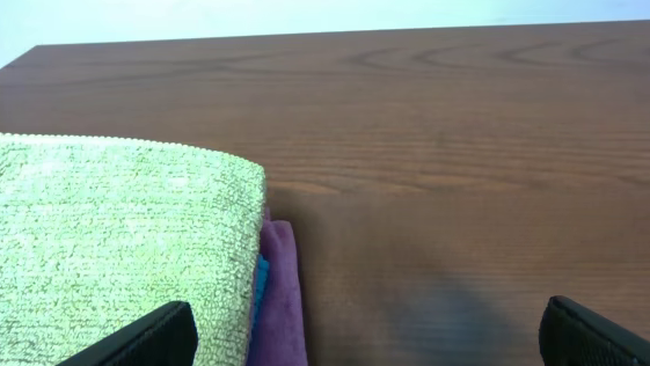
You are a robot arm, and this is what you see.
Which way, and how far, should the hand shift sideways to be centered on the cloth at (104,253)? Report lengths in metres.
Answer:
left 0.106 m
What's the camera depth reading for the cloth at (104,253)? Report lengths in metres.
Answer:
0.156 m
